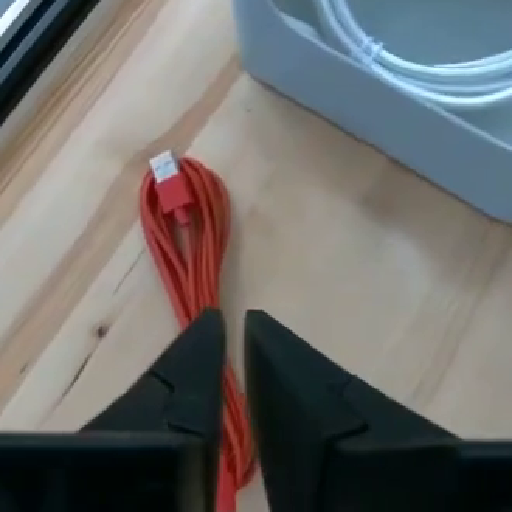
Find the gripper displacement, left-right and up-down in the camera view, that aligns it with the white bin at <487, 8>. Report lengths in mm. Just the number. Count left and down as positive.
-152, -89
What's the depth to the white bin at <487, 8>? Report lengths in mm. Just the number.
272
